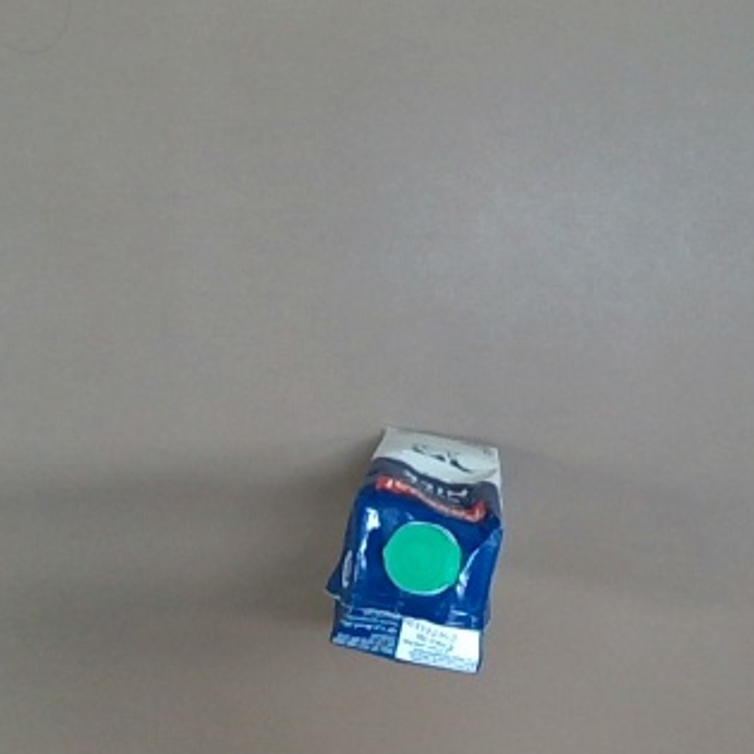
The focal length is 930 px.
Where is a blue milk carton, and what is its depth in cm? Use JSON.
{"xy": [408, 585], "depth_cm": 41.3}
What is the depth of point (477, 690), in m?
0.636
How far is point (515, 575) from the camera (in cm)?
62.4
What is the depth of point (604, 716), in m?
0.637
